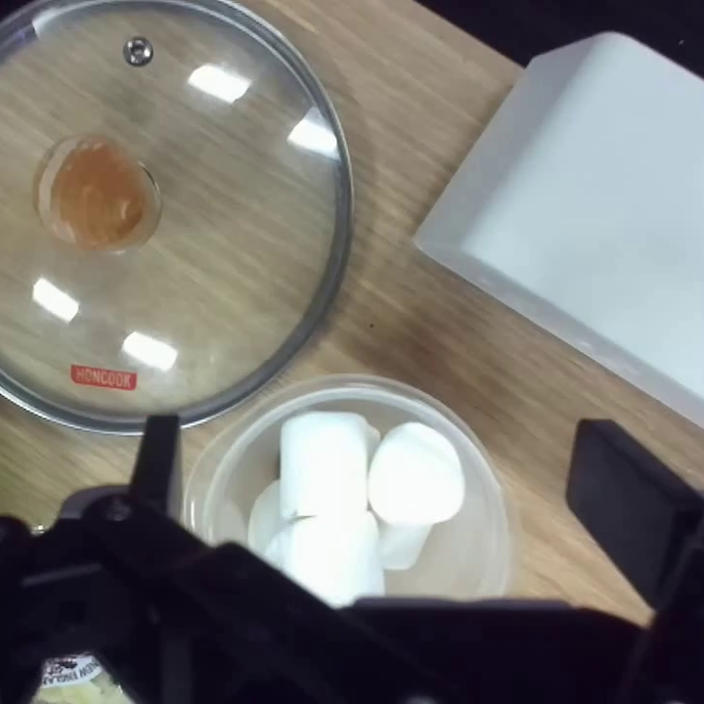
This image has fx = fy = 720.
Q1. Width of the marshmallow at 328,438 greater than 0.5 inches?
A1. Yep.

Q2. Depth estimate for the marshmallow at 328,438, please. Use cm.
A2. About 20.4 centimeters.

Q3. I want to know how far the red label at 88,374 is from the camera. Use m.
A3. The depth is 0.266 meters.

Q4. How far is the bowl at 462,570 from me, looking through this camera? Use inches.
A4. 8.3 inches.

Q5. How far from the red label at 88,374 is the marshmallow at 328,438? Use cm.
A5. Looks like 10.4 centimeters.

